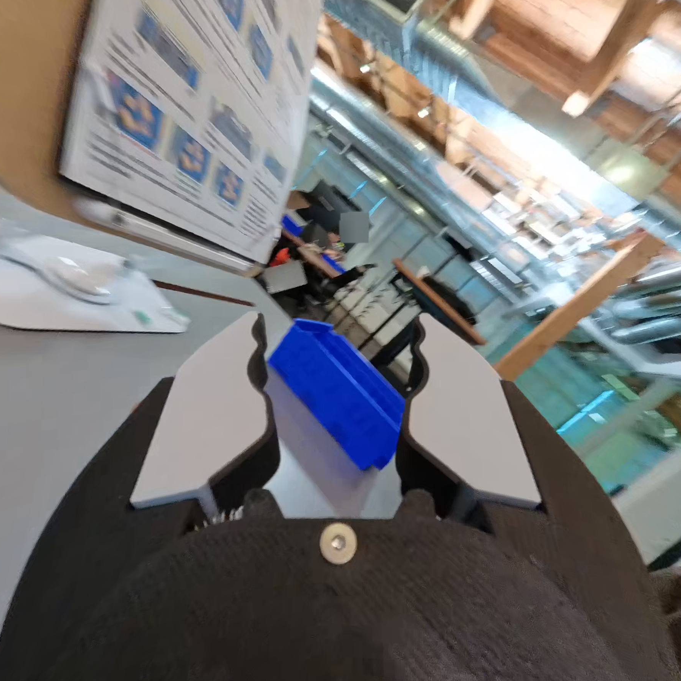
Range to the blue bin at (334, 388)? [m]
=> about 0.54 m
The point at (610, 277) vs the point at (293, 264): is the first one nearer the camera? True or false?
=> true
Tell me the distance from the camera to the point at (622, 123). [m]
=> about 2.55 m
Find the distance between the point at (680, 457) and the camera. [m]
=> about 2.34 m
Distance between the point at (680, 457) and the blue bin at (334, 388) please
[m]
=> about 3.26 m
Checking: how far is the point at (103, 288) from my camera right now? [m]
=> about 0.38 m
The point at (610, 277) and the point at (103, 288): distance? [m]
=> about 3.44 m
